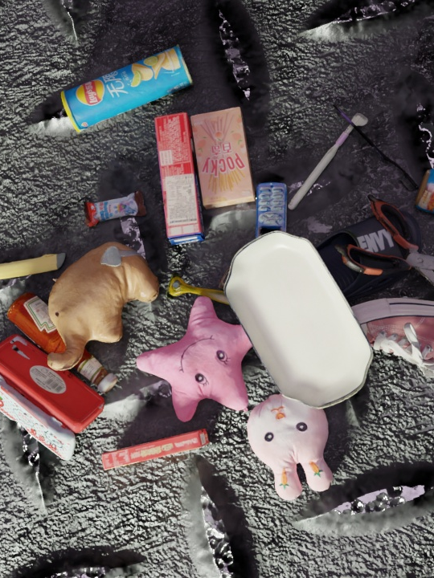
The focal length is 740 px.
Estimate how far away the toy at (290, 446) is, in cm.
110.4
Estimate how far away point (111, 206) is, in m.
1.204
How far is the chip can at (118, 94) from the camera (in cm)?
122.3
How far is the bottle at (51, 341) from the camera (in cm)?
117.9
